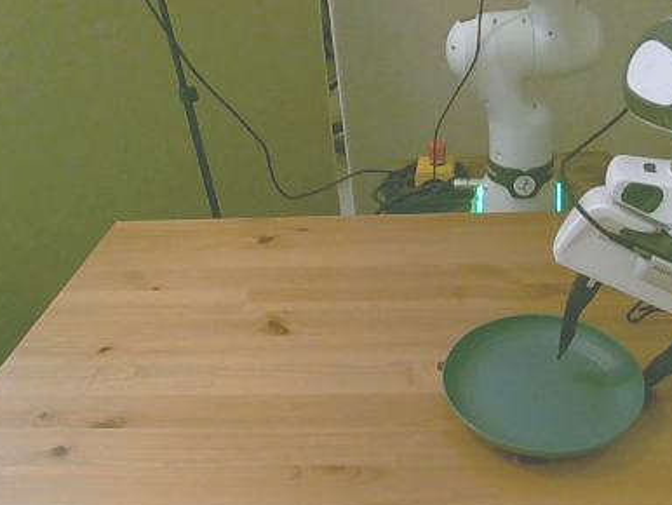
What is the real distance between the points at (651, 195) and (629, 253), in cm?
6.3
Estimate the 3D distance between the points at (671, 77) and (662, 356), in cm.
25.6
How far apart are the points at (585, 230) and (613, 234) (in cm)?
2.4
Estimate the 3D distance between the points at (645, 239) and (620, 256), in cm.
2.5
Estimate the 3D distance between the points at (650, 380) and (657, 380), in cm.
0.6
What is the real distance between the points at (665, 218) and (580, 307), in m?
0.12
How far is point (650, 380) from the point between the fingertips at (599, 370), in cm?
4.8
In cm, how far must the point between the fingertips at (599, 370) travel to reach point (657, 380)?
5.4
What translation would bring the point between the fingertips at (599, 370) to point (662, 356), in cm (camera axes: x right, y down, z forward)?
5.0, -1.8, -3.3
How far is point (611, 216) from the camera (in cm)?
57.1
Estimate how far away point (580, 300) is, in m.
0.63
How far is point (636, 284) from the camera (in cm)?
59.8
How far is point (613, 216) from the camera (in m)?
0.57
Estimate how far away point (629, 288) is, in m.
0.60
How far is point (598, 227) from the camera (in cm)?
58.4
